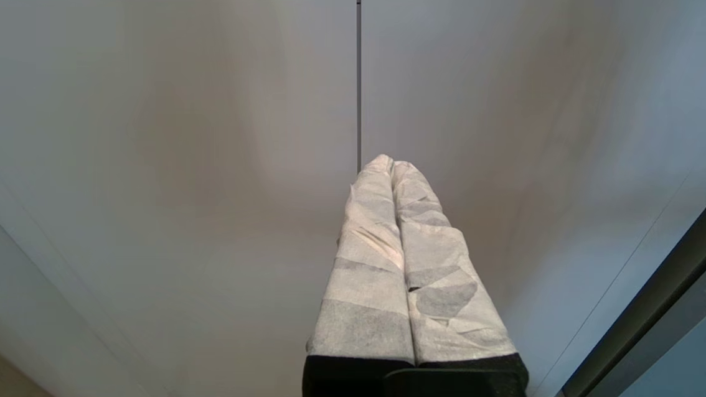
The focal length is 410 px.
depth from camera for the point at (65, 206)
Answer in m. 0.522 m
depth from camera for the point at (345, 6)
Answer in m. 0.386 m
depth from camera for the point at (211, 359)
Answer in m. 0.839 m
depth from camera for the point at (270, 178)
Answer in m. 0.522 m
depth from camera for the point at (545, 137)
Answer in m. 0.511 m
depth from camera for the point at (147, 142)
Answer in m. 0.469 m
